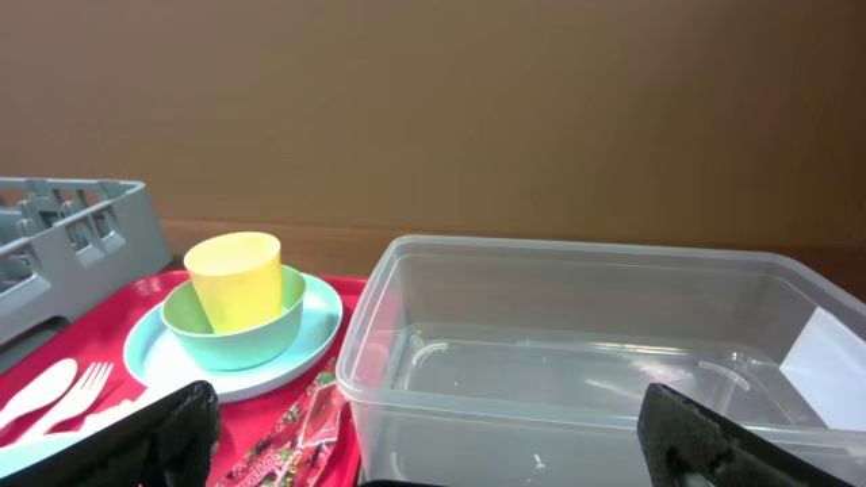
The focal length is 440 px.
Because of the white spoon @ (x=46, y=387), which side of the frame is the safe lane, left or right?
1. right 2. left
1
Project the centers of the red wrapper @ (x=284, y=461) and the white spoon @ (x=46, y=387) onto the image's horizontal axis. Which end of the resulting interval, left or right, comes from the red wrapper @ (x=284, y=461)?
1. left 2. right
2
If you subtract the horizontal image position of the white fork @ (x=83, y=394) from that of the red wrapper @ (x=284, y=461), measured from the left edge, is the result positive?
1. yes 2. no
1
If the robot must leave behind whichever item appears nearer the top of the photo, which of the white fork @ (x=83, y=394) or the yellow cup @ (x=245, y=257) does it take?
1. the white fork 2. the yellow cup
1
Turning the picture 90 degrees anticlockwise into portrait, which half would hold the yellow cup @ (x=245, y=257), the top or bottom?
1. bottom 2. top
1
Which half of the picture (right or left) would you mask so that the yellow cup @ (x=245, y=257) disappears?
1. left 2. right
1
